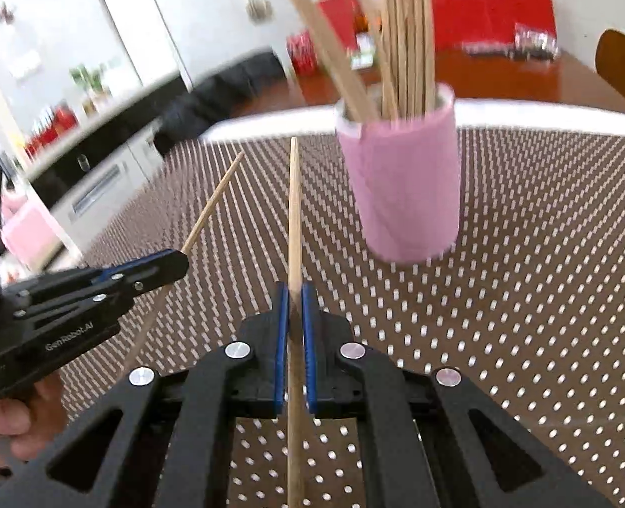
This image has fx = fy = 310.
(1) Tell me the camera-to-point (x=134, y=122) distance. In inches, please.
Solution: 41.7
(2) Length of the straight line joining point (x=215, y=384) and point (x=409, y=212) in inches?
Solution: 6.4
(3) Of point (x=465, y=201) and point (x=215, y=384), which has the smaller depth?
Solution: point (x=215, y=384)
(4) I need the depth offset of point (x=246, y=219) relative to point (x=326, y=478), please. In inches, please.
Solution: 7.4
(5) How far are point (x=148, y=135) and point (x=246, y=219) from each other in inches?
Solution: 44.3
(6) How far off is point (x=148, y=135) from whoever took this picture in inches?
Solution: 44.4
